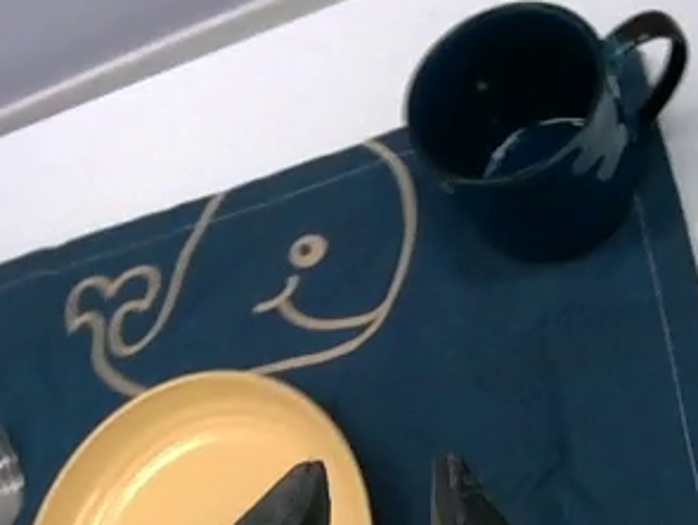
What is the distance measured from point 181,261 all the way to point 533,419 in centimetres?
23.8

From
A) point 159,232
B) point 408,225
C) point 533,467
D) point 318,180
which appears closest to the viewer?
point 533,467

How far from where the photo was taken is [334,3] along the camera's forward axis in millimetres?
591

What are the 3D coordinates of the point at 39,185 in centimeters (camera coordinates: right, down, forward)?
(-20.5, -5.0, 64.4)

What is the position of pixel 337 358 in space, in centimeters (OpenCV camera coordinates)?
(-0.6, 4.8, 47.0)

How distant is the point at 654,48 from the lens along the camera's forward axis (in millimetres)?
465

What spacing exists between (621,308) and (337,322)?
144mm

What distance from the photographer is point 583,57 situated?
0.399 metres

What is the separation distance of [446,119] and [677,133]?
11.2cm

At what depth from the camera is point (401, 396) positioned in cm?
44.3

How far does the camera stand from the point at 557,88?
0.424 metres

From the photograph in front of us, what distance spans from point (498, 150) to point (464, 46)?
0.185 feet

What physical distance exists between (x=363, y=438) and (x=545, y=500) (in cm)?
9.6

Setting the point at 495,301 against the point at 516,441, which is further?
the point at 495,301

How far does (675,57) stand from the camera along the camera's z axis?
0.401 metres

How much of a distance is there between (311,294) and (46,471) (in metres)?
0.183

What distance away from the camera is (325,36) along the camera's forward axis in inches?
22.78

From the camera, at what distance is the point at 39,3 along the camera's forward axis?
0.631 meters

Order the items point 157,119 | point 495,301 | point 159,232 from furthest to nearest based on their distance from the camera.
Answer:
point 157,119, point 159,232, point 495,301

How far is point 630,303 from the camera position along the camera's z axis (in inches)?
16.14

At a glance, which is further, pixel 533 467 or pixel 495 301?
pixel 495 301

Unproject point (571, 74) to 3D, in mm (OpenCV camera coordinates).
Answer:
(98, -82, 413)

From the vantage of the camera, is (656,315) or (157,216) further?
(157,216)
